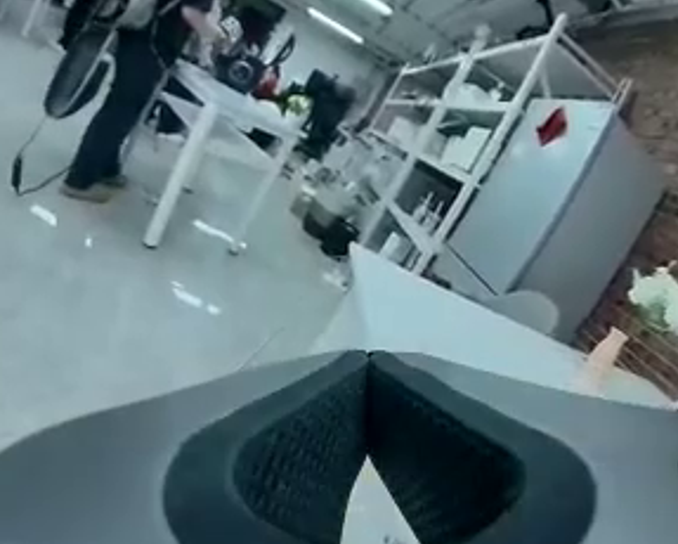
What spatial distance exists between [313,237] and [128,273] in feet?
5.461

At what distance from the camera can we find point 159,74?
4.490ft

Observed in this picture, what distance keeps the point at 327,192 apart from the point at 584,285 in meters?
2.029

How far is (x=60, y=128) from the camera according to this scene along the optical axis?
1929mm

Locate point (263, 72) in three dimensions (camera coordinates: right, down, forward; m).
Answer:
(-0.453, -1.117, 1.804)

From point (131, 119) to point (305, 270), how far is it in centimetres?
134.7

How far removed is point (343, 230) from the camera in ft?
8.964

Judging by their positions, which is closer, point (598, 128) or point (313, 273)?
point (598, 128)

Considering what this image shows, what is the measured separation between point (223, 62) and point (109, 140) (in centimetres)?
75.1

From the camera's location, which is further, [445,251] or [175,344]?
[445,251]

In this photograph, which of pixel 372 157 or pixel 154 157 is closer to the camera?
pixel 154 157

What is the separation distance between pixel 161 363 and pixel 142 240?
2.388 feet

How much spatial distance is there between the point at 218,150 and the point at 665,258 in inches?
79.90

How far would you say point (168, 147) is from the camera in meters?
2.752

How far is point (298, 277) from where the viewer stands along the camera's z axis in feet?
7.205

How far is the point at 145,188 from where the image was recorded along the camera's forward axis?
200.6cm

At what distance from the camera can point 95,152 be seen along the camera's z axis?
146.0 centimetres

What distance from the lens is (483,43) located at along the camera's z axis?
7.076ft

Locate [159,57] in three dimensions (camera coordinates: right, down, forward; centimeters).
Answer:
(-82.3, -90.1, 130.8)

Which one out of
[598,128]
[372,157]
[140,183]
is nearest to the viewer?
[598,128]

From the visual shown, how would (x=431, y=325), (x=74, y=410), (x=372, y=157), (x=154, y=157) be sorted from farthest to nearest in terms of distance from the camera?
(x=372, y=157) > (x=154, y=157) > (x=74, y=410) > (x=431, y=325)

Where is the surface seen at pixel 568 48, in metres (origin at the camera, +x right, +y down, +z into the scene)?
(1.210, -1.108, 1.399)

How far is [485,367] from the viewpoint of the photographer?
548mm
